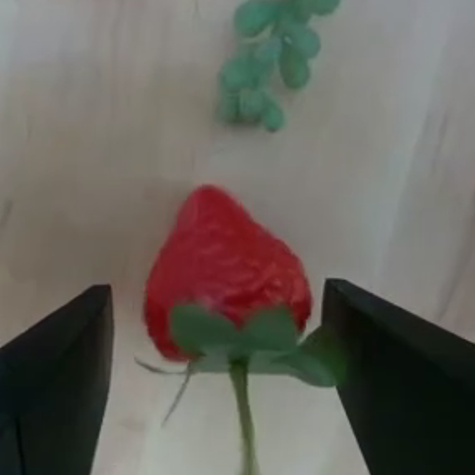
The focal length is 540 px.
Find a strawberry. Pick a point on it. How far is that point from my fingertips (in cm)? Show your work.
Where the fingertips would meet: at (215, 305), depth ≈ 11.0 cm
Strawberry: at (229, 295), depth ≈ 8.9 cm
Forward = object depth - fingertip depth = 8.9 - 11.0 = -2.1 cm
Right of the fingertips ≈ 0.0 cm
Down from the fingertips ≈ -0.5 cm
Straight-line distance = √(forward² + right² + down²) = √((-2.1)² + 0.0² + (-0.5)²) = 2.2 cm
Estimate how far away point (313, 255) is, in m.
0.119
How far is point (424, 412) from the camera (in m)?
0.071
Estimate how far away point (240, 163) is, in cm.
11.4
